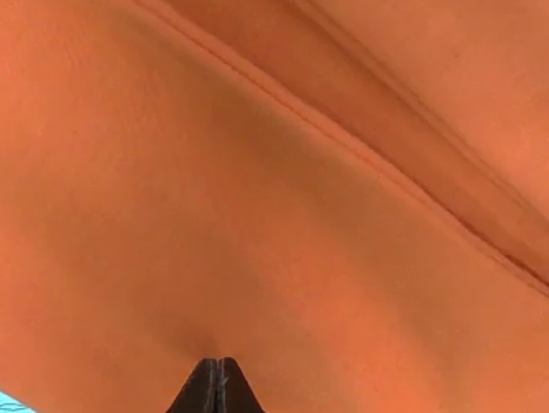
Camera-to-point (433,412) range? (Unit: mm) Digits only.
154
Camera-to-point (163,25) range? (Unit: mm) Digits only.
122
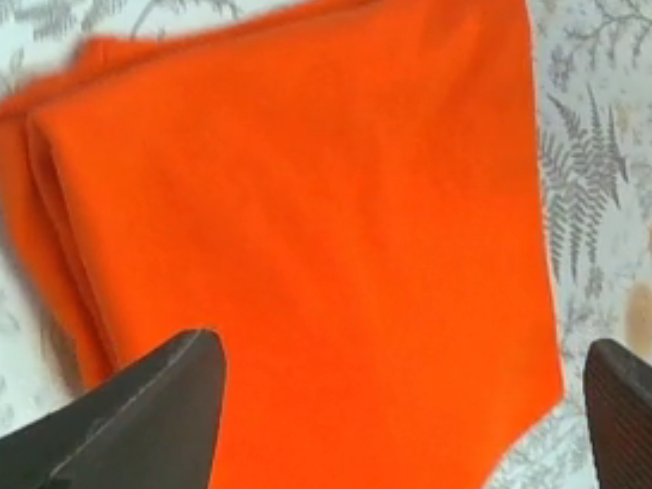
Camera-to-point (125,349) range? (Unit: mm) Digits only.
267
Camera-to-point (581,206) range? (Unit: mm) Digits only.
499
